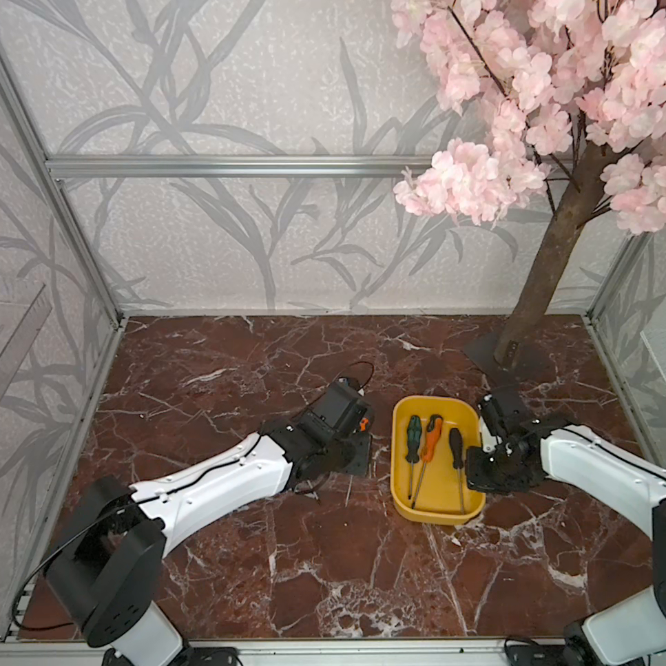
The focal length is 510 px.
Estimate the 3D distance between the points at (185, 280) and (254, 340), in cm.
21.8
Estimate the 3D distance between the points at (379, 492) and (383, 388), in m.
0.238
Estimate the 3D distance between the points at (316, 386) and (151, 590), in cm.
65.5
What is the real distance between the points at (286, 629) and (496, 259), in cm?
86.8
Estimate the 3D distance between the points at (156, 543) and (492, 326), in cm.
96.8
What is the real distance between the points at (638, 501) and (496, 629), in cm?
40.3
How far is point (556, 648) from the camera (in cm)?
76.8
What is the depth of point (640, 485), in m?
0.512
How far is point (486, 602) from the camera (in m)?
0.818
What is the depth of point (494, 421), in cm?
75.5
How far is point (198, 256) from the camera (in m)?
1.144
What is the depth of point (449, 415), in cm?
102.2
